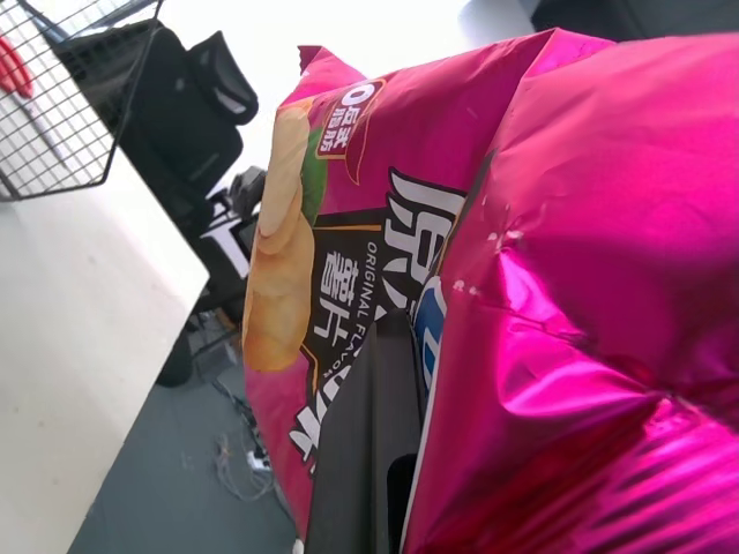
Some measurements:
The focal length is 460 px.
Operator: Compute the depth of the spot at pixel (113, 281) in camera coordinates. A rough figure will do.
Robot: 0.48 m
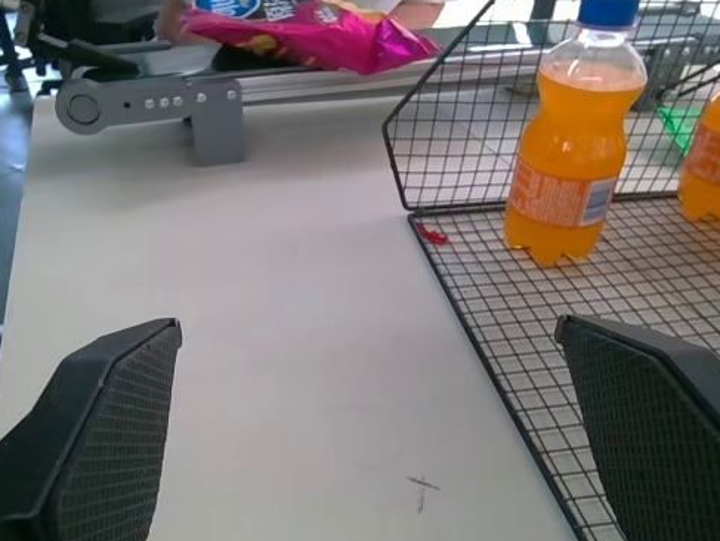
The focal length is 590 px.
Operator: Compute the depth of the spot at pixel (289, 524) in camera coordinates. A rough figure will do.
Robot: 0.23 m
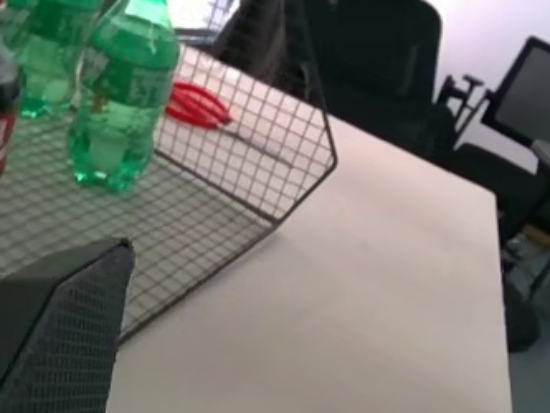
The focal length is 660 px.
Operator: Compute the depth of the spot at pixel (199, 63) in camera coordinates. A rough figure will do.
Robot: 0.83 m
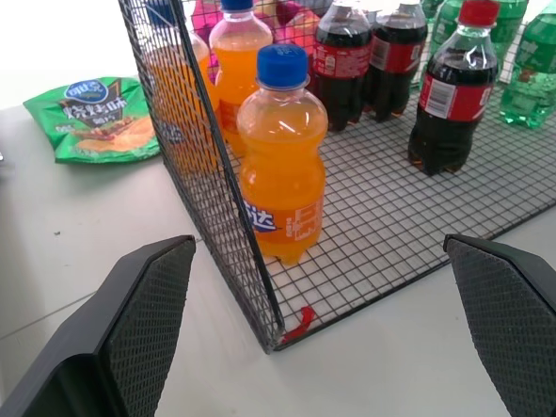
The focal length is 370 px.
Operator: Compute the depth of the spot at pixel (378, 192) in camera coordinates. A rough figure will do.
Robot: 0.35 m
